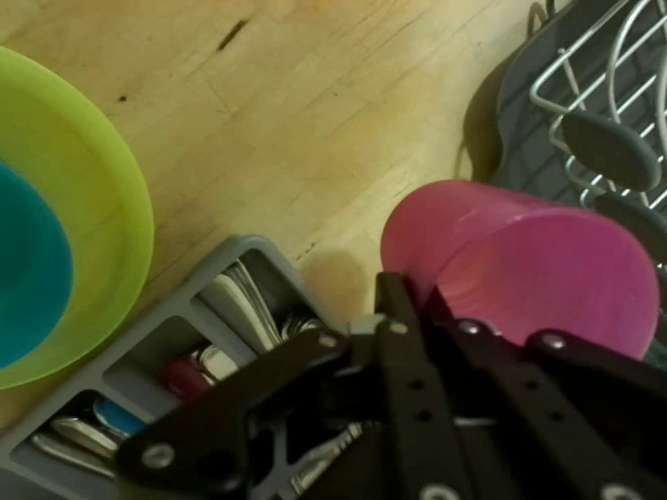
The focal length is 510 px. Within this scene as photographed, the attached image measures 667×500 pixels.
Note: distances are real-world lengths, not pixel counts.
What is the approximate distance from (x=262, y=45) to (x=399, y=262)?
168 millimetres

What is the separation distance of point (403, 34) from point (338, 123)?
65 mm

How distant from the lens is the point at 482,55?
33.8 cm

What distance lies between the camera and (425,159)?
0.352 metres

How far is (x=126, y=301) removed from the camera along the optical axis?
0.931 feet

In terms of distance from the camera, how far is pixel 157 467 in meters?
0.081

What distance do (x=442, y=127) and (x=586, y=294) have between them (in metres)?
0.197

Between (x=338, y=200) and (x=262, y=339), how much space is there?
0.337 ft

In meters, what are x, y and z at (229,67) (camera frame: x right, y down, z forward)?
(-0.057, -0.099, 0.276)

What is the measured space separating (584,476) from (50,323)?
0.241 meters

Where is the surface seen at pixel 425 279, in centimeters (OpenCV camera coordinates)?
(2.7, 0.9, 15.0)

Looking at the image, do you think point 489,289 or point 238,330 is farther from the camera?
point 238,330

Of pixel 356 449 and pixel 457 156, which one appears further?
pixel 457 156

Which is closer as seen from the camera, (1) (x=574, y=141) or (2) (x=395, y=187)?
(1) (x=574, y=141)

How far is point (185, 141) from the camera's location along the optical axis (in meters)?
0.281

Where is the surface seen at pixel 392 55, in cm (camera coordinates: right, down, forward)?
(3.5, -11.8, 31.2)

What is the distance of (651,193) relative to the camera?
38.4 centimetres

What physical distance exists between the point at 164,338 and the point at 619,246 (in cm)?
25.8

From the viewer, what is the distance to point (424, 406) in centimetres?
9.2

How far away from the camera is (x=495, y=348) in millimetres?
121

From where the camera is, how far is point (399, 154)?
342 mm

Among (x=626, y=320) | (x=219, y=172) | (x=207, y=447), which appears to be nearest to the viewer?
(x=207, y=447)

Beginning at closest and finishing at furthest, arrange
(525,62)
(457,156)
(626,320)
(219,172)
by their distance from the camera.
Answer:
(626,320), (219,172), (525,62), (457,156)
